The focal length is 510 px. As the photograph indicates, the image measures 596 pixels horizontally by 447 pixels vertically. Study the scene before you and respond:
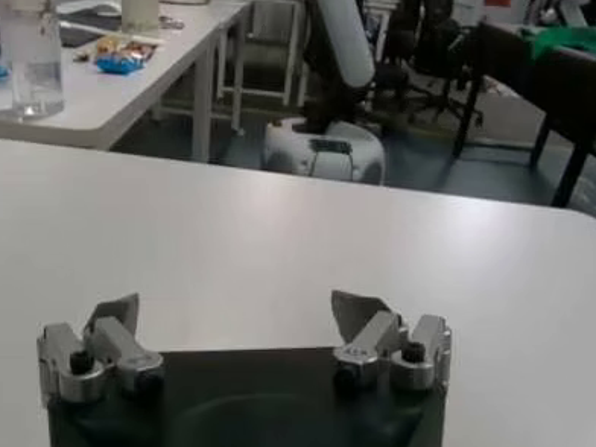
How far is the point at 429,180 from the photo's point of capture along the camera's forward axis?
2.774 metres

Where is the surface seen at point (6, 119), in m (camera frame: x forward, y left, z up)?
(0.621, 0.380, 0.136)

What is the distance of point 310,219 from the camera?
0.488 m

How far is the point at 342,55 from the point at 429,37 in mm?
1643

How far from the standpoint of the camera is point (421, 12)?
11.738ft

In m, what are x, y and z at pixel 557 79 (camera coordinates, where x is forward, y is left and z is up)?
(2.119, -1.026, 0.573)

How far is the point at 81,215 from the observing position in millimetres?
434

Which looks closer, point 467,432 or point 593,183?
point 467,432

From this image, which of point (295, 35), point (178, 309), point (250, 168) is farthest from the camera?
point (295, 35)

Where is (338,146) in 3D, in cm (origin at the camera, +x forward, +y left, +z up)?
(226.4, -17.0, 33.9)

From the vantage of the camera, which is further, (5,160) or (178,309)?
(5,160)

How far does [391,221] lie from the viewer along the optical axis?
50.8 cm

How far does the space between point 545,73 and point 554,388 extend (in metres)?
2.176

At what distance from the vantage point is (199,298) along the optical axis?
35.7 cm

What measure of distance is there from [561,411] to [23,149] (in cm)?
55.9

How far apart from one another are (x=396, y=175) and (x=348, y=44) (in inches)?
34.95

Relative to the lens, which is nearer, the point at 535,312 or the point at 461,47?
the point at 535,312

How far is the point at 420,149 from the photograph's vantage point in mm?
3172

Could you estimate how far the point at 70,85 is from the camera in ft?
2.610

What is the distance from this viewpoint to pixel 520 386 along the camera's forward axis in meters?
0.330

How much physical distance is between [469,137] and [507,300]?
3182mm

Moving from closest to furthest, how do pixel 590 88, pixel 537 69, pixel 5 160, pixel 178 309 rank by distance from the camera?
pixel 178 309
pixel 5 160
pixel 590 88
pixel 537 69

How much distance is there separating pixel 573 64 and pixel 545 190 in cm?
96.1
